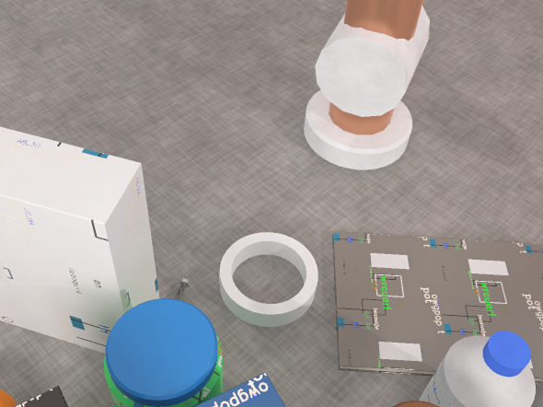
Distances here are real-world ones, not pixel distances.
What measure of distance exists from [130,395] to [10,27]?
2.264ft

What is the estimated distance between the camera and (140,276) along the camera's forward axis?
1.726ft

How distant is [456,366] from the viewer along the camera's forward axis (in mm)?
480

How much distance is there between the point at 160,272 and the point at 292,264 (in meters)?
0.14

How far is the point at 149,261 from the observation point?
54.0 centimetres

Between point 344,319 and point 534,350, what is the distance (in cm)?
18.2

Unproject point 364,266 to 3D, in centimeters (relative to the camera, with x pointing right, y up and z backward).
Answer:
(9.8, -6.6, -65.6)

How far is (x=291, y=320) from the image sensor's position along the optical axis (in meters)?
0.62

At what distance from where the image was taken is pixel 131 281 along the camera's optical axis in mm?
505

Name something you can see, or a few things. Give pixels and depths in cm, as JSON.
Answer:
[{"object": "bottle", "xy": [484, 386], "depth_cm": 46.2}, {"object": "jar", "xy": [161, 363], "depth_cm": 42.4}, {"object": "book", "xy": [445, 302], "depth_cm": 63.4}]

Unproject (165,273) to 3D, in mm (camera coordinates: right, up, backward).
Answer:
(-111, -73, -645)

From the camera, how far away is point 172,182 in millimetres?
728

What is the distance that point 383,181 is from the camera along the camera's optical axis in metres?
0.75

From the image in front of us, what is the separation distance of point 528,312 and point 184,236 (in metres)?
0.36

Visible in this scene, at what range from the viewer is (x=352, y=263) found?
65.7 centimetres
